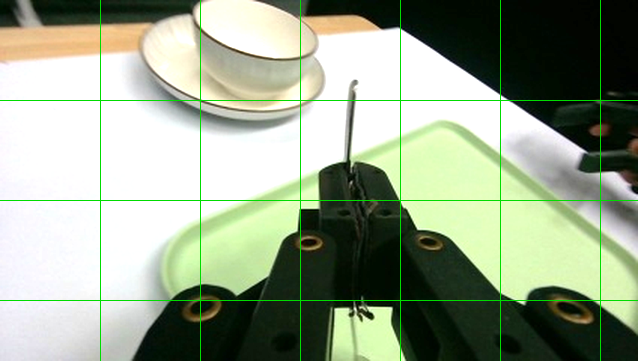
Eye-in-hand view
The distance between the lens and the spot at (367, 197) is 90 millimetres.
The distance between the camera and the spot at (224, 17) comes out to 320 millimetres.
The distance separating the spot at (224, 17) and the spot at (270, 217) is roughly 210 millimetres.
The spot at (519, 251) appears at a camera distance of 303 millimetres.
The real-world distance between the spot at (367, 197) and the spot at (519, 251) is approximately 282 millimetres.
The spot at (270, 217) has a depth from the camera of 246 millimetres.
